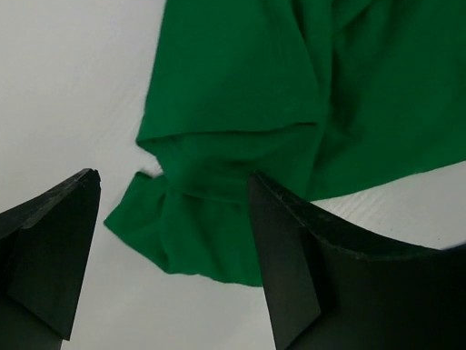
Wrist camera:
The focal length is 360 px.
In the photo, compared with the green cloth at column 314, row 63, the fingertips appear lower.
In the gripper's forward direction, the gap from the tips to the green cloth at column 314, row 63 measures 8.7 cm.
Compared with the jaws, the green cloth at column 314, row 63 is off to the right.
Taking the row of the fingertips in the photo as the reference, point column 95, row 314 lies below it.
